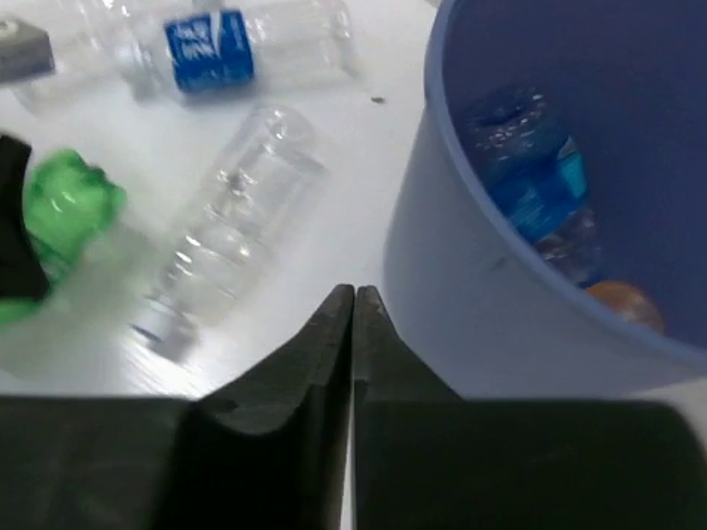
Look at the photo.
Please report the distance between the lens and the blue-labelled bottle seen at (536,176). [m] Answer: 0.411 m
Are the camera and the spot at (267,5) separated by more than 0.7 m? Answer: nope
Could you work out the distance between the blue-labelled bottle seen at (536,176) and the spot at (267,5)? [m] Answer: 0.352 m
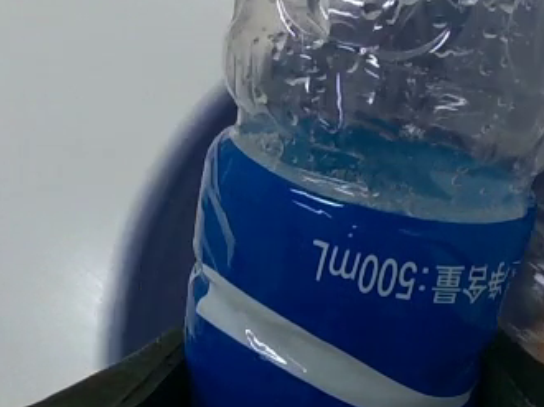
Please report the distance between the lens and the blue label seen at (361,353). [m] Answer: 0.099 m
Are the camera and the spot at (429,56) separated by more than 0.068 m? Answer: yep
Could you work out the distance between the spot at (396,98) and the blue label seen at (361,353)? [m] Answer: 0.042 m
